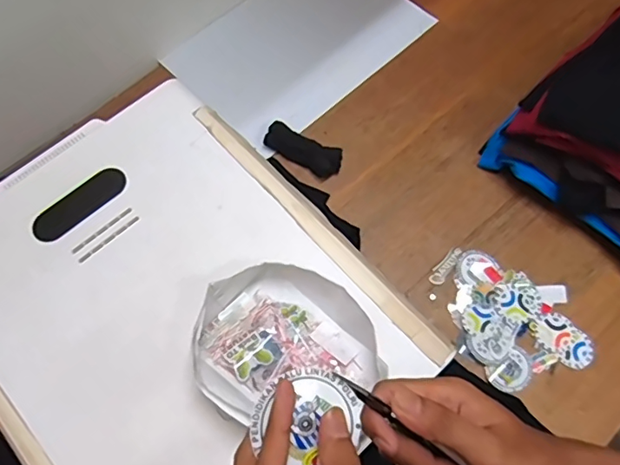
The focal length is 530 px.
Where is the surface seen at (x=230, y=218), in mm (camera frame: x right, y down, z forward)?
(-93, -17, 617)

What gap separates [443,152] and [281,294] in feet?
1.329

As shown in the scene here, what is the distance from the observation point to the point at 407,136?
0.851 meters

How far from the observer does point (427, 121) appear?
860 millimetres

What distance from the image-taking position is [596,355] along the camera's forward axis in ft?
2.316

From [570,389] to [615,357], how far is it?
0.080m

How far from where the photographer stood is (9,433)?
21.18 inches

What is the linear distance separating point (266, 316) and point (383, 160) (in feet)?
1.224

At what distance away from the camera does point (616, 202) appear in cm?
70.8

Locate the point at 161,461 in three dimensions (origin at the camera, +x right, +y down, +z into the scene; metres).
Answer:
(-0.149, 0.229, 0.528)

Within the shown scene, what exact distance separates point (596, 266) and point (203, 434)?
58.1cm

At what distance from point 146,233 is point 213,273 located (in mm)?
95

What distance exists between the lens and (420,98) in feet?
2.896

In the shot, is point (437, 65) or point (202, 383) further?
point (437, 65)

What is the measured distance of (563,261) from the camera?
0.760m

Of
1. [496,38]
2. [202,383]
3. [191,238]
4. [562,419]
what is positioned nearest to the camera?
[202,383]

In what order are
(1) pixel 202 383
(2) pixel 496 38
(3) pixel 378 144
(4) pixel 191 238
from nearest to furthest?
(1) pixel 202 383, (4) pixel 191 238, (3) pixel 378 144, (2) pixel 496 38

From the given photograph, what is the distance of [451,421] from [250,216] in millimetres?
370

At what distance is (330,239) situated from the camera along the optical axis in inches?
23.84

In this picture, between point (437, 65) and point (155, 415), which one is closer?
point (155, 415)

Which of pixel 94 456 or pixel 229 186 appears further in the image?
pixel 229 186

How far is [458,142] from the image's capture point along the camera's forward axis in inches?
33.19

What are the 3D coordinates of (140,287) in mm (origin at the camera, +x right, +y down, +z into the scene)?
(-192, 62, 596)
